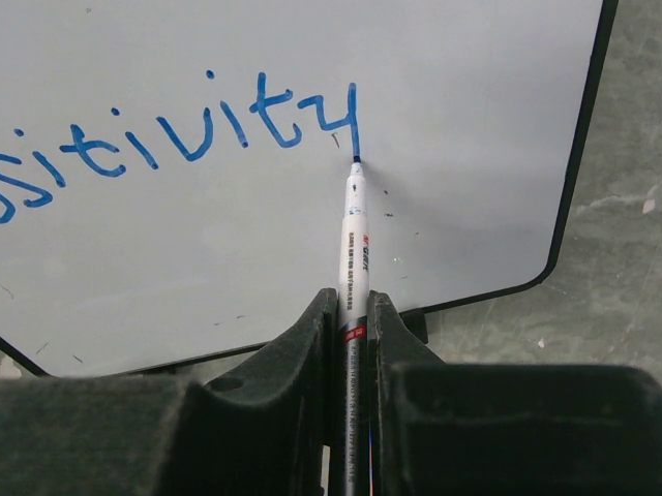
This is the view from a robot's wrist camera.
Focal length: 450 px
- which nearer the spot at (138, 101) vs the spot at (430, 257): The spot at (138, 101).
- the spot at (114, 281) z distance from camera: 22.0 centimetres.
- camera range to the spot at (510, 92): 16.8 centimetres.
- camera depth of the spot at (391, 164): 18.7 centimetres.
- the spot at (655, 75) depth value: 29.9 centimetres.
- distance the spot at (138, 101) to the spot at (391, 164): 9.7 centimetres.
